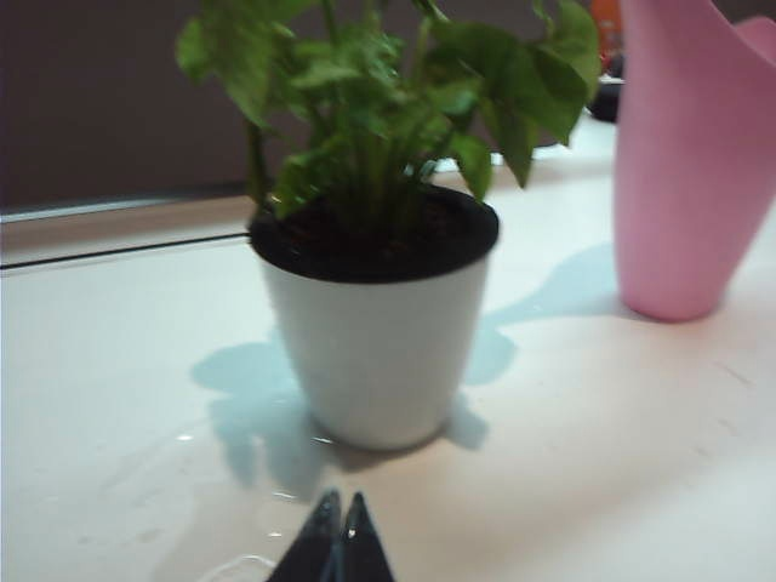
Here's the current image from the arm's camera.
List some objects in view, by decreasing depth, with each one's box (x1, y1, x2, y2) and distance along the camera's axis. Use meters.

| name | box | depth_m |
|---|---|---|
| pink plastic watering can | [615, 0, 776, 321] | 0.366 |
| potted green plant | [177, 0, 600, 450] | 0.288 |

